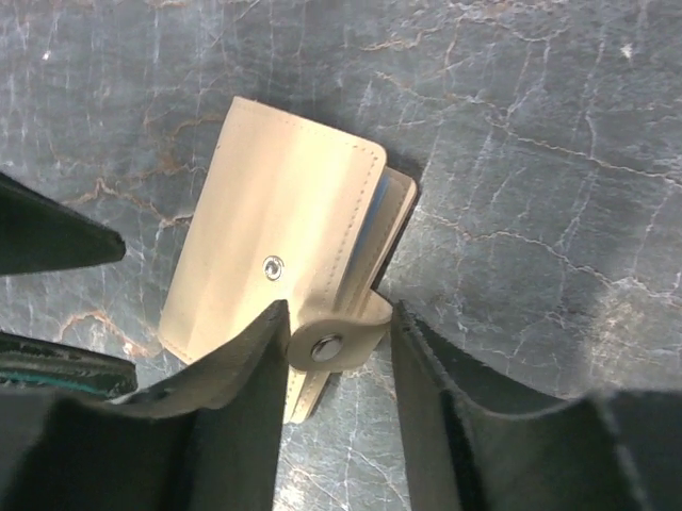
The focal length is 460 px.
The depth of the spot at column 193, row 243 is 18.3 cm.
The distance from the spot at column 37, row 245 to the spot at column 65, row 88 is 10.4 cm.
In this image, the depth of the spot at column 334, row 94 is roughly 17.3 cm.
Of the spot at column 615, row 76 and the spot at column 37, row 245, the more remote from the camera is the spot at column 37, row 245.
The estimated depth of the spot at column 65, row 88 from the camera is 23.9 cm.
Between the spot at column 179, row 362 and the spot at column 325, row 63, the one more in the foreground is the spot at column 325, row 63.
